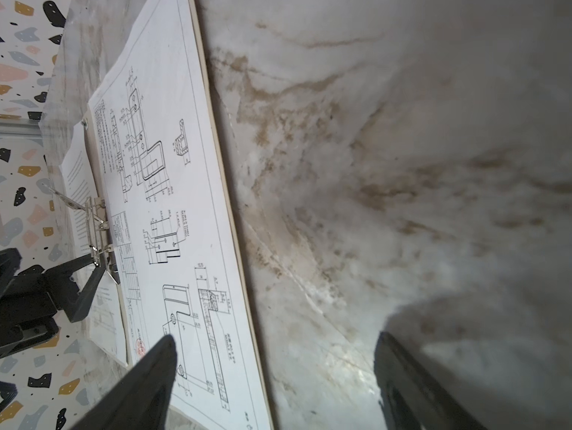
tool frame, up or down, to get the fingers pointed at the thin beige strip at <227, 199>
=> up
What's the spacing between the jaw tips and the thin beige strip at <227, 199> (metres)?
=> 0.076 m
